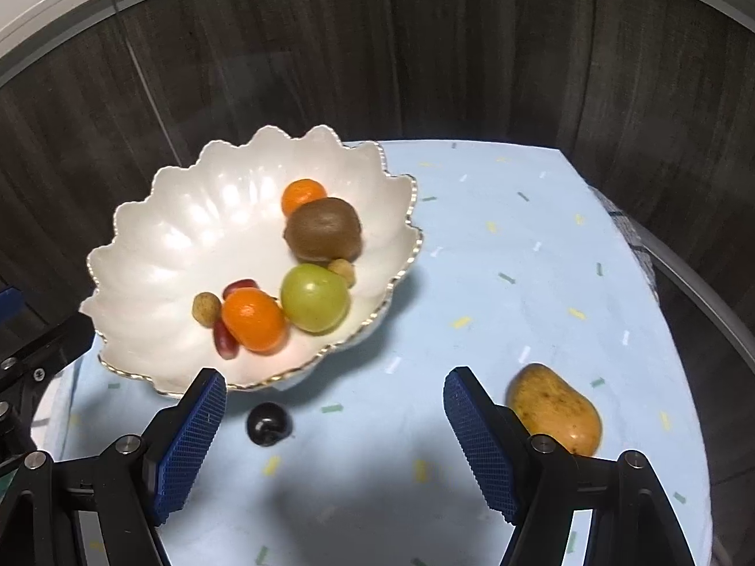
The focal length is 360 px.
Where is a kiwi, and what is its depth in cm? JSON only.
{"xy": [324, 230], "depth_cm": 26.6}
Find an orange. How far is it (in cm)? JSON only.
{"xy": [250, 312], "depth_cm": 23.0}
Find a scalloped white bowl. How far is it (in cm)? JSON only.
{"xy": [209, 227], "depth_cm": 35.1}
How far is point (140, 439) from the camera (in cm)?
7.2
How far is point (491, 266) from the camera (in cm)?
28.0
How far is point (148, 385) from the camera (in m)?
0.26
